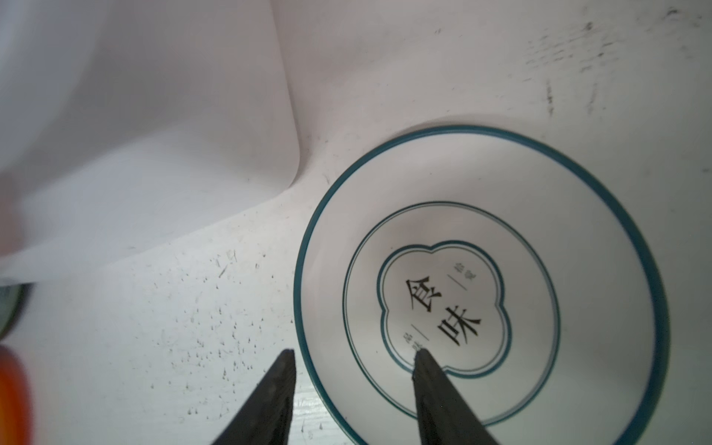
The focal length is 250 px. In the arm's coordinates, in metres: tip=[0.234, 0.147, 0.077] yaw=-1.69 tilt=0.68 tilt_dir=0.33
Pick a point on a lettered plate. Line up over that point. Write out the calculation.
Lettered plate: at (473, 252)
Going straight down, the gripper lands at: (387, 319)
Offset right in the picture ≈ 0.052 m
Offset up in the picture ≈ 0.039 m
Picture right, in the arm's axes = (cos(yaw), sin(yaw)) = (cos(-1.69), sin(-1.69)) = (-0.119, -0.993)
Picture up, in the arm's axes = (-sin(yaw), cos(yaw)) = (0.993, -0.119)
Move = offset right × picture right + offset up × picture up = 0.052 × (-0.119, -0.993) + 0.039 × (0.993, -0.119) = (0.033, -0.056) m
Goal = tip + move = (0.234, 0.147) + (0.033, -0.056) = (0.267, 0.091) m
Distance to move = √(0.033² + (-0.056)²) = 0.065 m
Already lined up (within 0.02 m)? 0.065 ≥ 0.02, so no
